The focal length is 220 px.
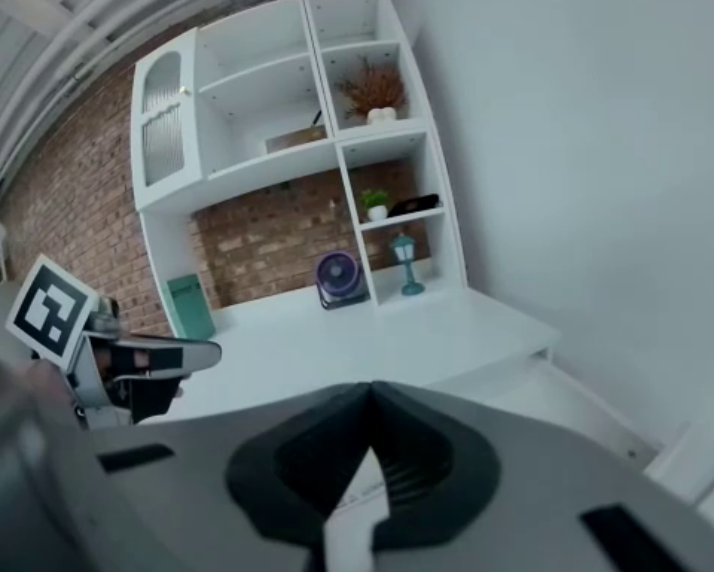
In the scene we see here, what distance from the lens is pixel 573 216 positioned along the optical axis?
356mm

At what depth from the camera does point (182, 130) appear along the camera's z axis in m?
0.507

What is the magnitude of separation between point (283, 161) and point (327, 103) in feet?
0.710

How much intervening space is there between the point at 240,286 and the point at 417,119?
94.6cm

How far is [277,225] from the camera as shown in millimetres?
902

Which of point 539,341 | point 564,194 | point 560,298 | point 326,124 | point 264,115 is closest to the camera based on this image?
point 539,341

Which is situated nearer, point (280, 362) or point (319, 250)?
point (280, 362)

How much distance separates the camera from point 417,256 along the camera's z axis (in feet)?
3.059

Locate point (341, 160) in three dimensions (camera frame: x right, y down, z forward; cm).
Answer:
(-4.7, -34.8, 56.6)

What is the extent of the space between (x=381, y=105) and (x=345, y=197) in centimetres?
38.8

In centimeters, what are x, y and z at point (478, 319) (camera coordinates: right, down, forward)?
(26.6, 7.8, 45.4)

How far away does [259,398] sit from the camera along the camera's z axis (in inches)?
15.03

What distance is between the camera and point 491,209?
0.655m

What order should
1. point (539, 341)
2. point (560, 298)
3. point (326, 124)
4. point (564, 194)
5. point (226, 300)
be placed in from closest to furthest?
point (539, 341) < point (564, 194) < point (560, 298) < point (326, 124) < point (226, 300)

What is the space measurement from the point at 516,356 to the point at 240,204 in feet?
3.462

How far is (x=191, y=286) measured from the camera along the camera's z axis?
0.753 meters

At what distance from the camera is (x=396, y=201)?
2.858 feet

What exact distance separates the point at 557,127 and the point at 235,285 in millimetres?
1219

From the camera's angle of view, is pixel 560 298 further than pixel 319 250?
No

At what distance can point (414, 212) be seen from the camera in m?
0.632

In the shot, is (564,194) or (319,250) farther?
(319,250)

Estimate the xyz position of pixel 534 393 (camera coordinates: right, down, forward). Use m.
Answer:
(0.336, 0.216, 0.339)

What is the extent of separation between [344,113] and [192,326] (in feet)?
3.122
